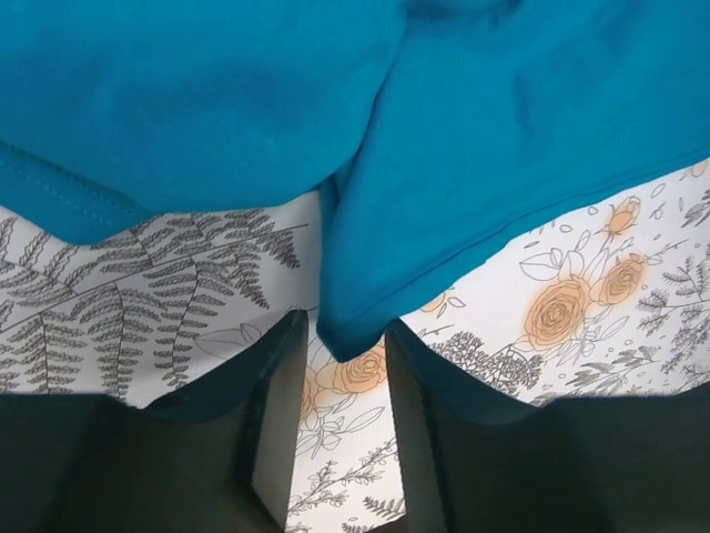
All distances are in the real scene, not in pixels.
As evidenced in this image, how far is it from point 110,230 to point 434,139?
104mm

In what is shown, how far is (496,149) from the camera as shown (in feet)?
0.499

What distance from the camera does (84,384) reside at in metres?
0.150

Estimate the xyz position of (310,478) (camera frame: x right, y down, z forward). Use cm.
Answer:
(-1.7, 9.9, 20.8)

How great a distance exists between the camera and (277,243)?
15.3 cm

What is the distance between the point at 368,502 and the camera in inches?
9.09

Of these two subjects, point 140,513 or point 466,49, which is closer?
point 140,513

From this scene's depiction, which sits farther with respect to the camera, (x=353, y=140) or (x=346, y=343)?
(x=346, y=343)

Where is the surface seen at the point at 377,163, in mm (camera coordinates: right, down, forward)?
(10, -34, 138)

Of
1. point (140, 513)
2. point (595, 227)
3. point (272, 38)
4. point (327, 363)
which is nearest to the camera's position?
point (140, 513)

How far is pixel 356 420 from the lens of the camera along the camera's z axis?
0.202m

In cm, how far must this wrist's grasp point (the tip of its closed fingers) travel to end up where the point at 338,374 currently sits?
4.6

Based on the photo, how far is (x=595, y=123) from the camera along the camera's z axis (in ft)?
0.533

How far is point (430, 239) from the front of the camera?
16.2 centimetres

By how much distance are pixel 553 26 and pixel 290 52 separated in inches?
3.65

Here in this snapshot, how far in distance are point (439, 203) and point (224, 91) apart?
0.081m

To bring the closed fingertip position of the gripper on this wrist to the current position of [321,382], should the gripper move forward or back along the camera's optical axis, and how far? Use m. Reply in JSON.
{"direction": "forward", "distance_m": 0.036}

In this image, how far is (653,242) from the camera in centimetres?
22.2

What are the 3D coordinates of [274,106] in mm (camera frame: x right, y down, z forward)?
(-19, -44, 115)

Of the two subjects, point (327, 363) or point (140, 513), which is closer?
point (140, 513)

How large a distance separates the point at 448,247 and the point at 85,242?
12.4 centimetres

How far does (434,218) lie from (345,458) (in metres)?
0.126

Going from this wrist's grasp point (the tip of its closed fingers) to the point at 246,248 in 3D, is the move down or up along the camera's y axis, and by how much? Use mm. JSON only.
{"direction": "up", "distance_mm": 26}

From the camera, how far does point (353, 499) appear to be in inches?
8.86

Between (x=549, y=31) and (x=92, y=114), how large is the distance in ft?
0.466

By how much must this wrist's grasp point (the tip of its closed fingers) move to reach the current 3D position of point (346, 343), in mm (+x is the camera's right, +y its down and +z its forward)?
(1, 10, 16)

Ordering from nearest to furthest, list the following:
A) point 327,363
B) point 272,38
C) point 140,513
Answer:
1. point 140,513
2. point 272,38
3. point 327,363
